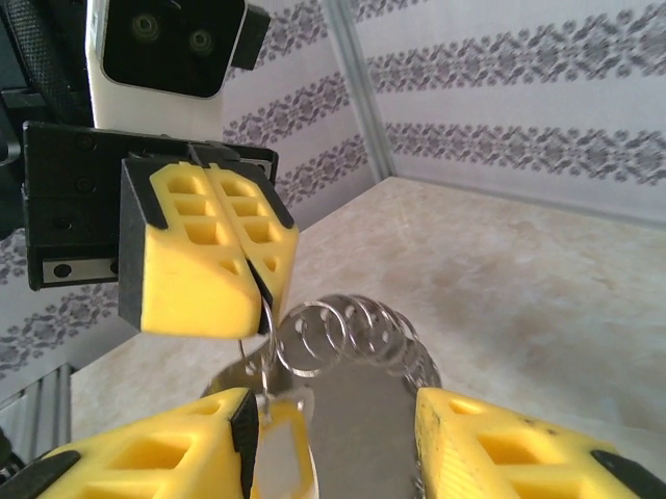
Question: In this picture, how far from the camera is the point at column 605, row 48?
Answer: I'd estimate 0.463 metres.

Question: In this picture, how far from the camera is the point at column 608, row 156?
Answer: I'd estimate 0.522 metres.

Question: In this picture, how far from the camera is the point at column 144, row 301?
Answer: I'd estimate 0.119 metres.

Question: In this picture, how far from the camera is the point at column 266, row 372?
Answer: I'd estimate 0.117 metres.

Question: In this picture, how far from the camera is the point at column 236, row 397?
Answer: I'd estimate 0.084 metres.

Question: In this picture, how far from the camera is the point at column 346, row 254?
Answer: I'd estimate 0.684 metres.

